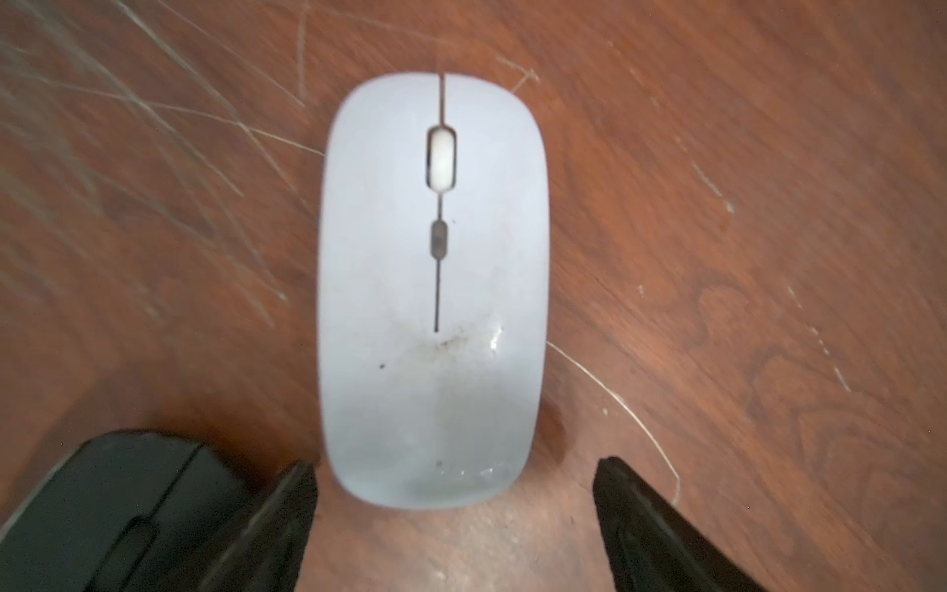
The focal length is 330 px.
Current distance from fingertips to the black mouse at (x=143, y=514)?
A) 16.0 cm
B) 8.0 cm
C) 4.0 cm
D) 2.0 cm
B
